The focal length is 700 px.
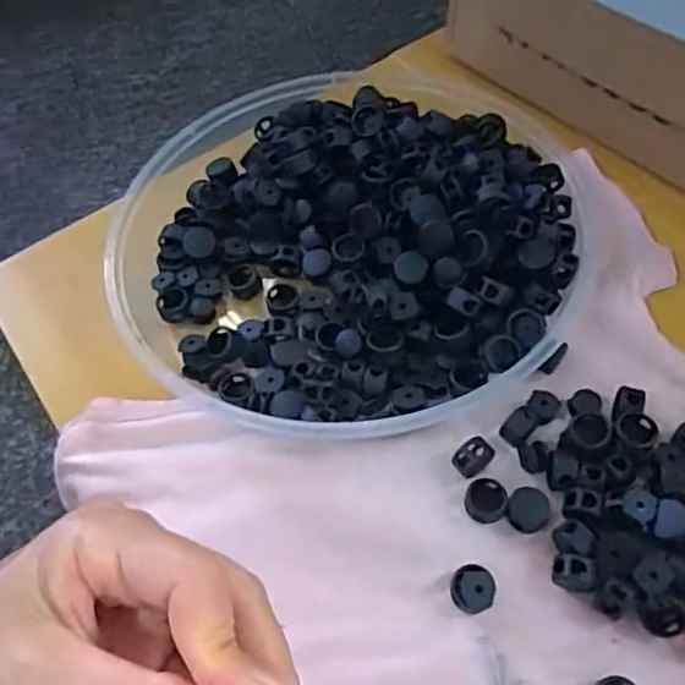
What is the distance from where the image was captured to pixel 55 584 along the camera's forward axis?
8.00 inches

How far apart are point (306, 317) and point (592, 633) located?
7.34 inches

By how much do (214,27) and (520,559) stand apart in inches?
53.00

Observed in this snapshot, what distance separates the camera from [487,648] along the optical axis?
0.266 meters

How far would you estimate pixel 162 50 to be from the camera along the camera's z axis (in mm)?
1339

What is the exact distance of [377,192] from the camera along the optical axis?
35.6 cm

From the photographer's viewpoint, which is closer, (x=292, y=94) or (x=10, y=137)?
(x=292, y=94)

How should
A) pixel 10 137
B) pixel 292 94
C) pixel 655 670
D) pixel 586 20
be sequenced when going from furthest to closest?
pixel 10 137, pixel 292 94, pixel 586 20, pixel 655 670

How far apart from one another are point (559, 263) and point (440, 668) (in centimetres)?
18.1

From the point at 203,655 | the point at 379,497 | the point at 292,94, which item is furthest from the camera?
the point at 292,94

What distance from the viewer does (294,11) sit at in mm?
1404

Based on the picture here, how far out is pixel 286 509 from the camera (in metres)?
0.302

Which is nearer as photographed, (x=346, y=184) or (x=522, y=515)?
(x=522, y=515)

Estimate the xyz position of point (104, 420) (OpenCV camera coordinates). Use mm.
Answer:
(-110, 36, 320)

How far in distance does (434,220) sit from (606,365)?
0.343ft

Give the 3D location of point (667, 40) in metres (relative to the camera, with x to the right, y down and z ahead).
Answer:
(0.149, -0.138, 0.319)

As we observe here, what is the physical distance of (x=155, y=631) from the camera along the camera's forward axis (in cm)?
21.8

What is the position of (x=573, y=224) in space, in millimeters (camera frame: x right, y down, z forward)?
(114, -58, 343)

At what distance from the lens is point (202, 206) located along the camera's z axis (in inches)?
15.13

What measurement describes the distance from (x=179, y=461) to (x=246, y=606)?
0.119m

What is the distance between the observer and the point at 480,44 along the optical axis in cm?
42.9

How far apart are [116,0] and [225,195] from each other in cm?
145.4
